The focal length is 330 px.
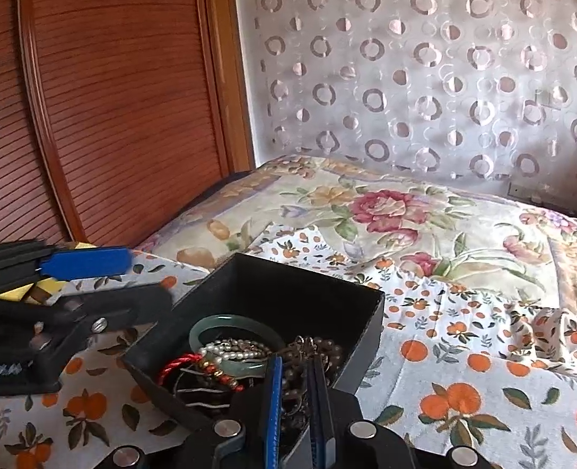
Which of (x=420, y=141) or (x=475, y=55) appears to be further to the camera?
(x=420, y=141)

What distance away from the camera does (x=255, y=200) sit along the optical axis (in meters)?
1.084

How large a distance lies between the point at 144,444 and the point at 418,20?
204.0 cm

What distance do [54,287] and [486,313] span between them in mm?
868

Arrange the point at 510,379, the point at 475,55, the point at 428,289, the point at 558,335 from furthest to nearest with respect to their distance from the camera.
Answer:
the point at 475,55 > the point at 428,289 > the point at 558,335 > the point at 510,379

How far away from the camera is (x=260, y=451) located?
66mm

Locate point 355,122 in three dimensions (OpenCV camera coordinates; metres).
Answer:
(0.413, -0.716, 1.950)

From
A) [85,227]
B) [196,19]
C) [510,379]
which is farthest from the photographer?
[196,19]

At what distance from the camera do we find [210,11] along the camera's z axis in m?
1.064

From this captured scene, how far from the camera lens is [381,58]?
1669 mm

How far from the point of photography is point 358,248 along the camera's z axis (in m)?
0.864

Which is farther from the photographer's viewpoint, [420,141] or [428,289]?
[420,141]

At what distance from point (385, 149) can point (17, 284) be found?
2028 millimetres

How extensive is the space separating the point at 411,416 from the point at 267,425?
0.486 ft

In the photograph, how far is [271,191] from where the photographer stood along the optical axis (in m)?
1.155

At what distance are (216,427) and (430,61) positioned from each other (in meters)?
1.977

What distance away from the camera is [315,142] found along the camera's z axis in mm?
2145

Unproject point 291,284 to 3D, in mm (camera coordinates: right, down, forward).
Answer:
(2, 37, 239)

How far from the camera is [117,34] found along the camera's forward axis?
77.7cm

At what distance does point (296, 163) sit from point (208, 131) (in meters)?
0.394

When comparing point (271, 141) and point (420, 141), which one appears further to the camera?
point (271, 141)

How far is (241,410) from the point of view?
0.270 feet

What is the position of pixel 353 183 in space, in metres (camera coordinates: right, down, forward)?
(0.249, -0.202, 1.242)
